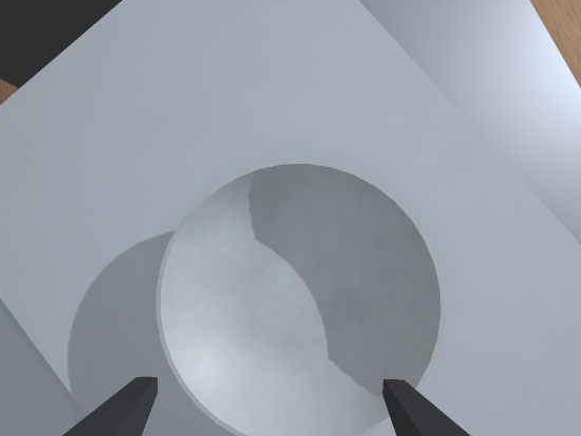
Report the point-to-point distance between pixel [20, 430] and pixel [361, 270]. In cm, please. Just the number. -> 27.5
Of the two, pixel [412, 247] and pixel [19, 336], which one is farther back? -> pixel [19, 336]
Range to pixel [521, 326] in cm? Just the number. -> 26.3
